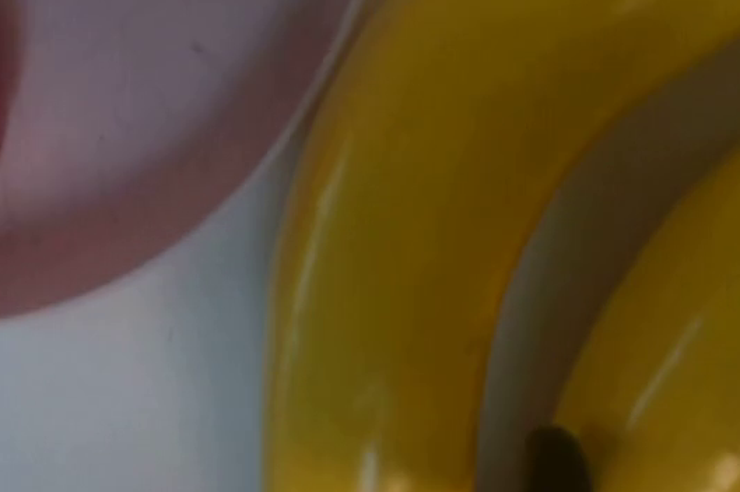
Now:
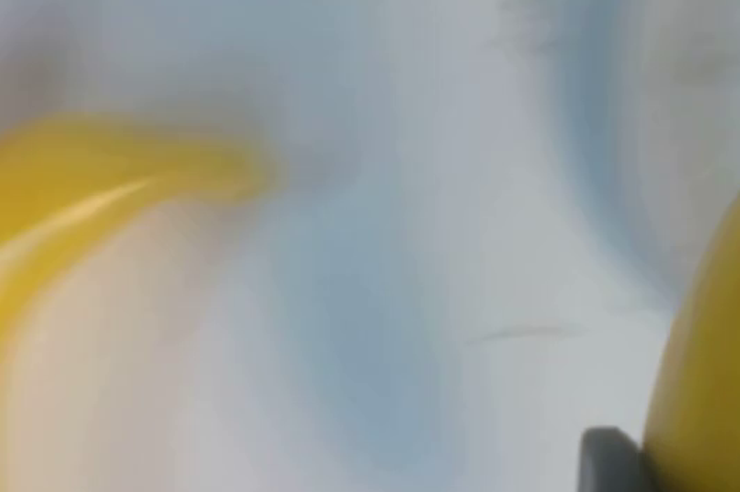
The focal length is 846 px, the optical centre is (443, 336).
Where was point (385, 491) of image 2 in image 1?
out of view
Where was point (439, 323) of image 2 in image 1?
out of view
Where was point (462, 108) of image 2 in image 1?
out of view
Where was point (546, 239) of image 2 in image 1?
out of view
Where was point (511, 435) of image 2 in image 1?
out of view
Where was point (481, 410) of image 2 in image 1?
out of view
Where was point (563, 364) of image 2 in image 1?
out of view
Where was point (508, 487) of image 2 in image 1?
out of view
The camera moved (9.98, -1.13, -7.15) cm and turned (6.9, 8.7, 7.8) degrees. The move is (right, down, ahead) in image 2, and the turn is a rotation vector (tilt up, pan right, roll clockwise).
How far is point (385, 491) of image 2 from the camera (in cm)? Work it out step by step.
Match in image 1: out of view, so can't triangulate
Depth by eye ≈ 22.4 cm
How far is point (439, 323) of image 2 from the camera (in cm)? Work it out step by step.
Match in image 1: out of view, so can't triangulate
Depth by eye ≈ 21.8 cm
